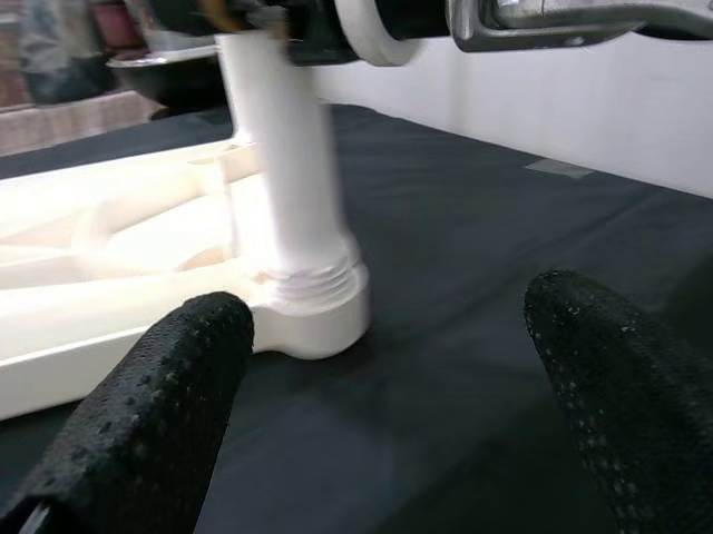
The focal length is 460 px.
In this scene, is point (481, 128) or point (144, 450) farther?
point (481, 128)

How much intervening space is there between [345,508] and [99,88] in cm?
117.8

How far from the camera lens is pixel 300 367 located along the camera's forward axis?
0.879 feet

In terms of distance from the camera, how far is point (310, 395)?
0.821ft

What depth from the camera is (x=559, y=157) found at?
52.6 cm

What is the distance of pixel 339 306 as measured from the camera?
25.6 centimetres

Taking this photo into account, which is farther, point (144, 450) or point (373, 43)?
point (373, 43)

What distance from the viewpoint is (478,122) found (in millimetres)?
614

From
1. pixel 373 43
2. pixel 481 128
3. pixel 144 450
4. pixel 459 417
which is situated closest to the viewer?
pixel 144 450

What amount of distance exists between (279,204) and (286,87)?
58mm

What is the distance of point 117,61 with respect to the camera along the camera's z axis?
2.967 feet

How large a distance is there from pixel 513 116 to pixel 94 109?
3.180ft

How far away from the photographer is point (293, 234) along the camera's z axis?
0.782 ft

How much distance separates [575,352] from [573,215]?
0.35 metres

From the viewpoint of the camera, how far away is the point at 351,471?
0.694ft

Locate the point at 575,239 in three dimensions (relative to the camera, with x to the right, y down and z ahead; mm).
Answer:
(173, -21, 356)

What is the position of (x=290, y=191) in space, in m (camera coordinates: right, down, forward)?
(-0.034, -0.037, 0.226)

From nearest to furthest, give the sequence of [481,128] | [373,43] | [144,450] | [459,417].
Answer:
1. [144,450]
2. [373,43]
3. [459,417]
4. [481,128]

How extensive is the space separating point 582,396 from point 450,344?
0.20m

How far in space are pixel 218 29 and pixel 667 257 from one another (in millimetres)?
325

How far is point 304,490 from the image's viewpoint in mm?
206

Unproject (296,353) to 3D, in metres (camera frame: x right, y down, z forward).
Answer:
(-0.036, 0.052, 0.270)

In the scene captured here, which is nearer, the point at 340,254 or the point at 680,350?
the point at 680,350
